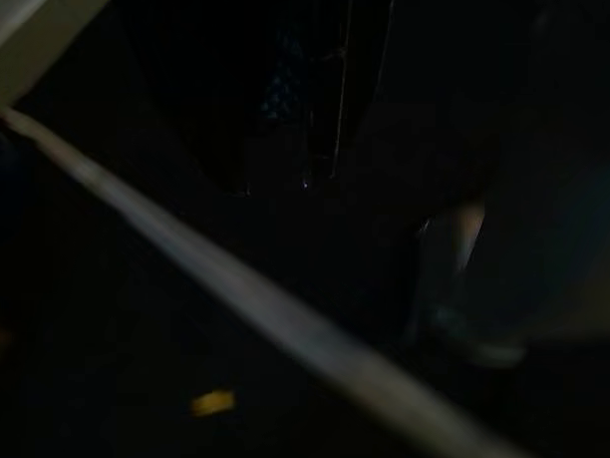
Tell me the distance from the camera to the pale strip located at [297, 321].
It's 56.3 centimetres away.
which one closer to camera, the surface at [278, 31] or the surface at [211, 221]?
The surface at [278, 31] sits closer.
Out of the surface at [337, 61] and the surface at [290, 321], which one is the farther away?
Looks like the surface at [290, 321].
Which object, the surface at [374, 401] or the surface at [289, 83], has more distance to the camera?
Farther: the surface at [374, 401]
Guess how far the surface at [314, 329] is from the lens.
The surface at [314, 329] sits about 55.9 centimetres away.
